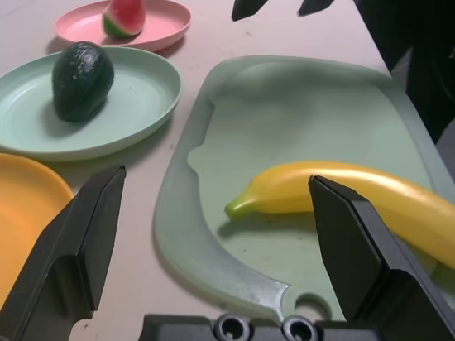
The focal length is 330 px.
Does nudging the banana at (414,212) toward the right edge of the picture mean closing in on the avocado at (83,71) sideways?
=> no
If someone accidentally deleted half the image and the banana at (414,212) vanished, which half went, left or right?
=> right
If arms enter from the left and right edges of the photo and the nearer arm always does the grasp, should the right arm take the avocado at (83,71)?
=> no
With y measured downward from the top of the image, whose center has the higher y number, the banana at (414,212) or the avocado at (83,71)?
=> the banana
